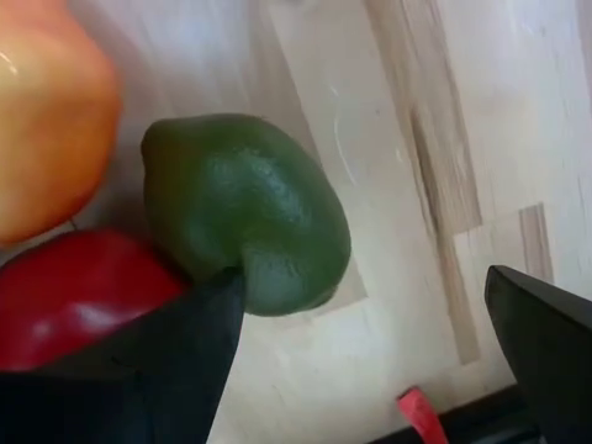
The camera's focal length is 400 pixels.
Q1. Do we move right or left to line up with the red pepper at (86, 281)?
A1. Left

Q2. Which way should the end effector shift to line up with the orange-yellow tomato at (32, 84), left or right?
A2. Left

